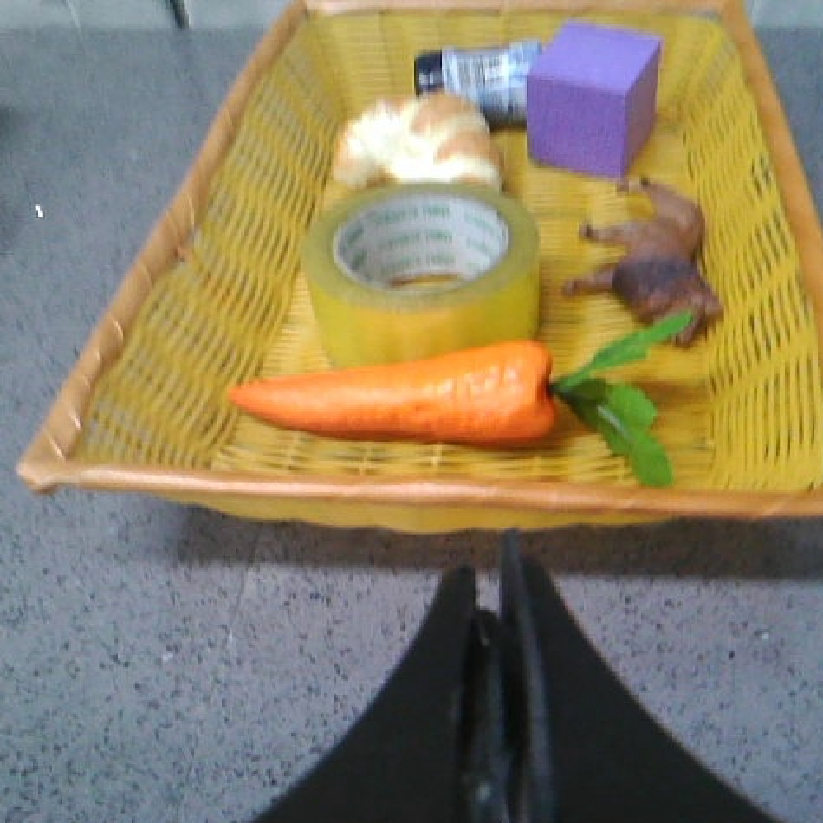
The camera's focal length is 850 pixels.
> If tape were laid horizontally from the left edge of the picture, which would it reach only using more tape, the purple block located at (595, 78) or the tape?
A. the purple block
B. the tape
A
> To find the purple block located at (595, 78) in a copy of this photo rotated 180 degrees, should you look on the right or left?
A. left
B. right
A
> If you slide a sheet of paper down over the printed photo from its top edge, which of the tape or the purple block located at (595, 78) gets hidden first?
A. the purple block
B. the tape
A
